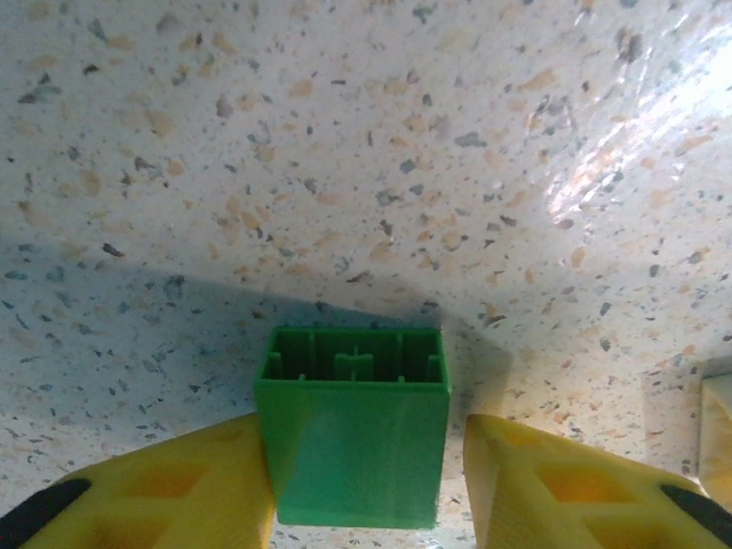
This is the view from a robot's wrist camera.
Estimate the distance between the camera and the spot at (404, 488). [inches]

3.2

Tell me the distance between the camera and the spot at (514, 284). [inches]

3.0

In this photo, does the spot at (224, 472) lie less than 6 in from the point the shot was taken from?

Yes

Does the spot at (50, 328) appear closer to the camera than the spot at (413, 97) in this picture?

No

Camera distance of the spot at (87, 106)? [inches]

2.6

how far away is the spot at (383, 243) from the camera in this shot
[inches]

2.9

